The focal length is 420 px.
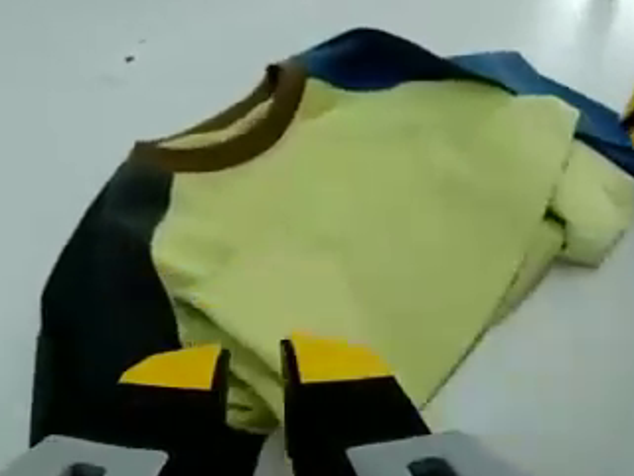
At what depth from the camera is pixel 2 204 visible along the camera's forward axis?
0.768 feet

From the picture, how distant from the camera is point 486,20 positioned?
38.0cm

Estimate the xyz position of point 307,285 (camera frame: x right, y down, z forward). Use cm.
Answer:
(-0.4, 2.2, 19.8)

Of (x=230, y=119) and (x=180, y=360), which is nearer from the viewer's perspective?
(x=180, y=360)

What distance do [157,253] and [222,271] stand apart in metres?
0.037

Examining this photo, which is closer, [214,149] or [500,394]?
[500,394]

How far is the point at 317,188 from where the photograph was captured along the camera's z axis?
242mm

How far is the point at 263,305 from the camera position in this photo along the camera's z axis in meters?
0.184

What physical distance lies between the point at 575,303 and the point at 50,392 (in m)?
0.264

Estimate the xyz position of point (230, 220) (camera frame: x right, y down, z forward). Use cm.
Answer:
(-4.7, -0.9, 22.7)

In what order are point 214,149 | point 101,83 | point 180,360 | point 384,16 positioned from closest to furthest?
point 180,360 < point 214,149 < point 101,83 < point 384,16

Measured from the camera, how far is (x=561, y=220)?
210mm

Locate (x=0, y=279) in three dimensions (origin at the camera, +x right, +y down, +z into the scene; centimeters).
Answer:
(-18.6, 3.5, 20.1)

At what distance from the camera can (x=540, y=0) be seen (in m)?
0.425

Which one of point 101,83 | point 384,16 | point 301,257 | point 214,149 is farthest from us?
point 384,16

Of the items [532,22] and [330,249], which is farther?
[532,22]

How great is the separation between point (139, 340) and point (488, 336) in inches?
6.43

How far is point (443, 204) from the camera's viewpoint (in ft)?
0.768

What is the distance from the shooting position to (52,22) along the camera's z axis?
412 millimetres

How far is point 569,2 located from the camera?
0.430 metres

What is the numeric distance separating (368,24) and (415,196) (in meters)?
0.225

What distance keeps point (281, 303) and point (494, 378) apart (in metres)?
0.107

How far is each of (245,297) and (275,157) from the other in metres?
0.105
